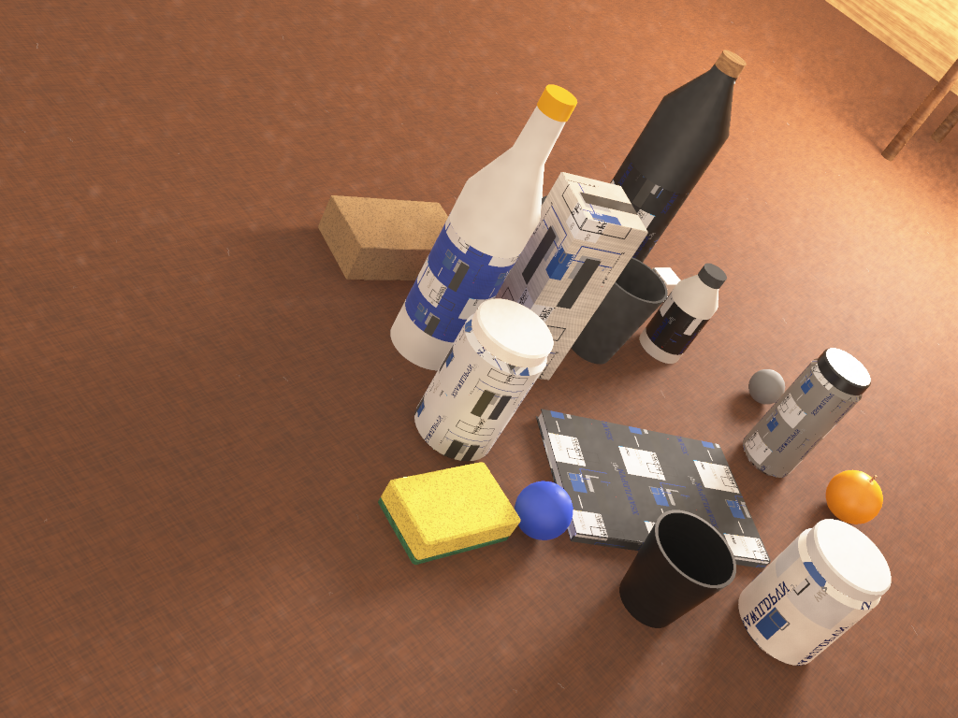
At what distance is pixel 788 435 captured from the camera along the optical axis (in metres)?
1.089

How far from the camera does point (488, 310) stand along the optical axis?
0.871 meters

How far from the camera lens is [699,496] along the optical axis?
1.028m

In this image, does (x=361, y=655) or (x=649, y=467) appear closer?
(x=361, y=655)

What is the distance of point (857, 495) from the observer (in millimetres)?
1093

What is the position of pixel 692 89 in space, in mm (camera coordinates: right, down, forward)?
(240, -302, 1133)

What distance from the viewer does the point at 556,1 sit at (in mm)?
1990

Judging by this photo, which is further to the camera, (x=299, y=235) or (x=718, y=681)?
(x=299, y=235)

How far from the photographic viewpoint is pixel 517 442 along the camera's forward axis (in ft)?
3.234

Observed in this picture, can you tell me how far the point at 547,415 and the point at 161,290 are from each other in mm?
390

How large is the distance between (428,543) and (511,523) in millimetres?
88

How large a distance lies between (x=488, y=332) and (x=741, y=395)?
1.622ft

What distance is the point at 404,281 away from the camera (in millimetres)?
1096

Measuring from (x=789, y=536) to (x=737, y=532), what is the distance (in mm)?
87

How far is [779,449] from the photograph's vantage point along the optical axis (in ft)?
3.609

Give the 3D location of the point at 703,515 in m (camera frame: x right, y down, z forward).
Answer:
(0.224, 0.156, 1.008)

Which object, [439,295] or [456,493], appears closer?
[456,493]
